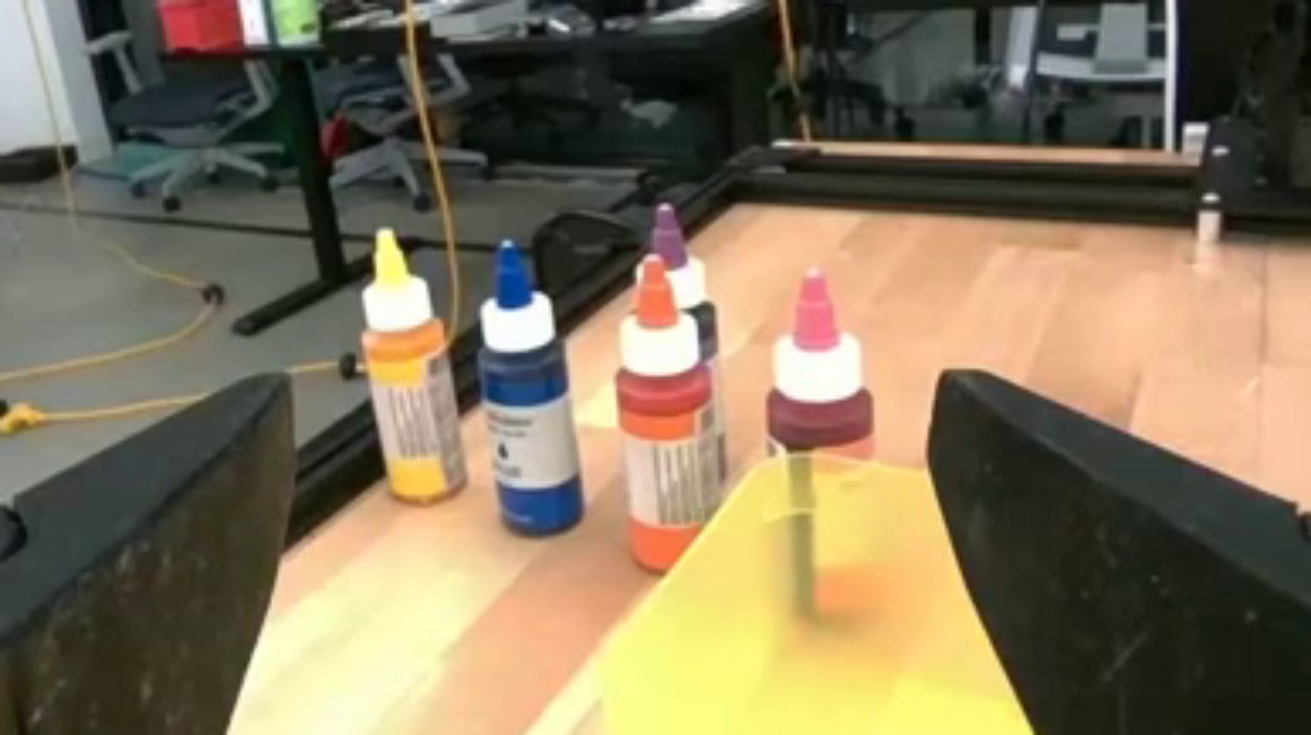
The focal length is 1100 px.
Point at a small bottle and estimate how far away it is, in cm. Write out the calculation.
Pixel: (526, 357)
Opposite edges: (507, 241), (543, 534)
Span in the image = sqrt((543 - 507)^2 + (534 - 241)^2) = 295 px
Physical span: about 12.3 cm
Distance from the camera = focal length * physical span / span in the image = 1100 * 12.3 / 295 = 45.9 cm
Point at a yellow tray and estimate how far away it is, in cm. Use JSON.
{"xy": [804, 719], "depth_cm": 34.3}
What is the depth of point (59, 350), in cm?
326.0
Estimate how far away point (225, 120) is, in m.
5.226
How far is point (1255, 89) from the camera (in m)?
0.679
